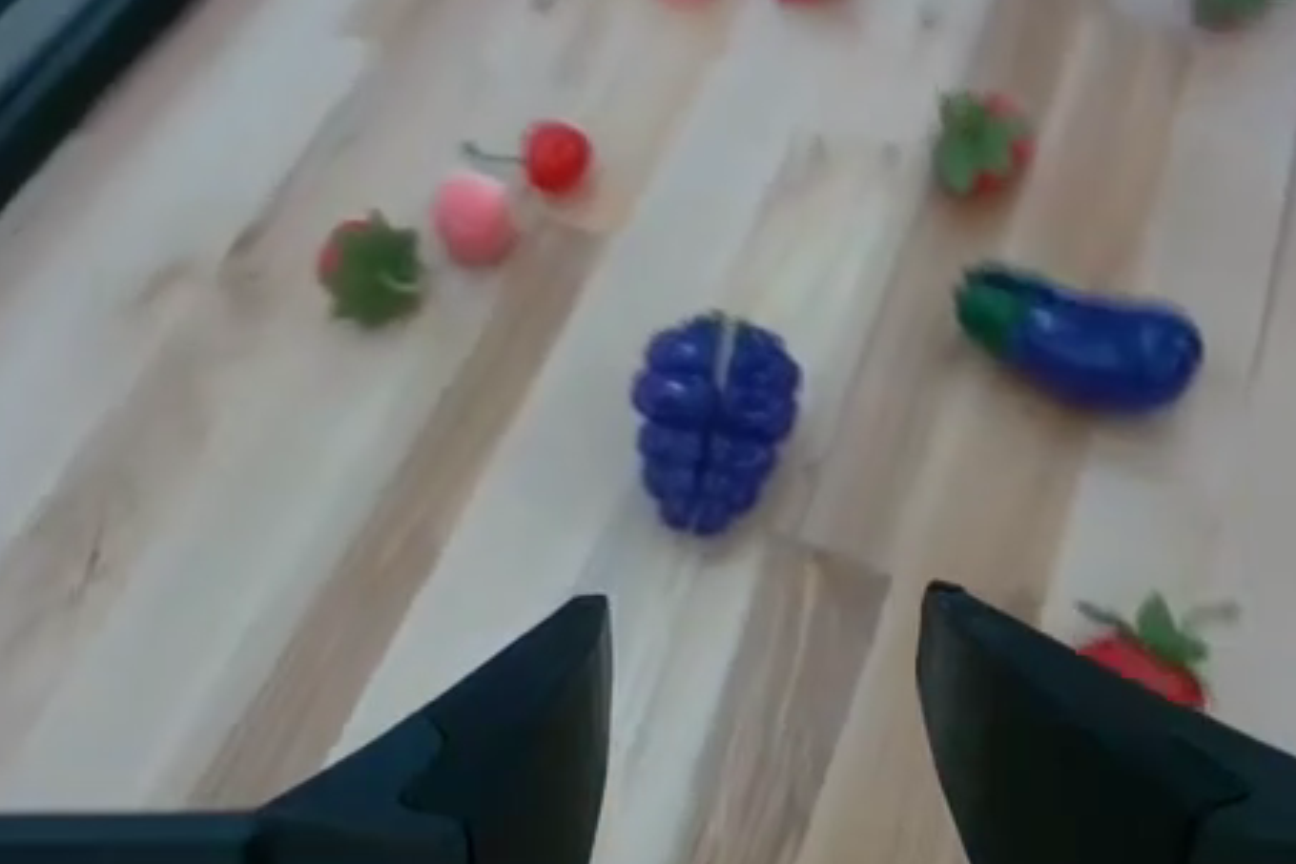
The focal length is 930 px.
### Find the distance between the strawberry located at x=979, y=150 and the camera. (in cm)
Approximately 31.6 cm

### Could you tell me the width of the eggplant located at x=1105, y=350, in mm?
Approximately 34 mm

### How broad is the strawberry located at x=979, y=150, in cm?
Approximately 3.3 cm

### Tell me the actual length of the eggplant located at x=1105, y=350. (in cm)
Approximately 7.1 cm

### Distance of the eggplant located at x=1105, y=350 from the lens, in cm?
Approximately 27.7 cm

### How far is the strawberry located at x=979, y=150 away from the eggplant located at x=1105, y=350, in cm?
Approximately 8.7 cm

